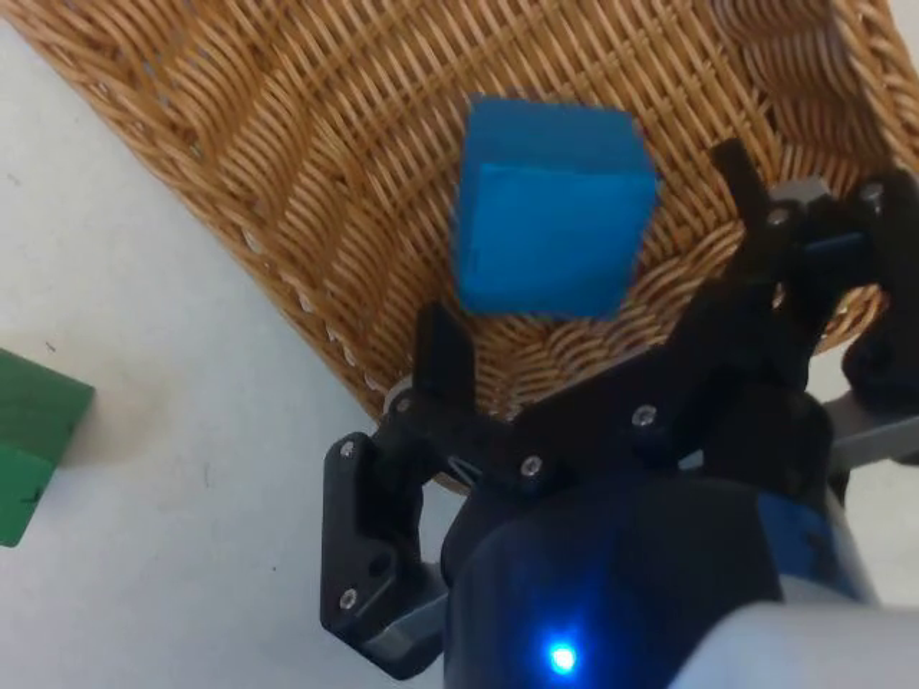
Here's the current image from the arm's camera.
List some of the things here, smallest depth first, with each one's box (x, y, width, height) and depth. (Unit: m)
blue cube: [454, 98, 202, 219], 0.245 m
brown wicker basket: [0, 0, 919, 415], 0.291 m
green cube: [0, 350, 93, 197], 0.335 m

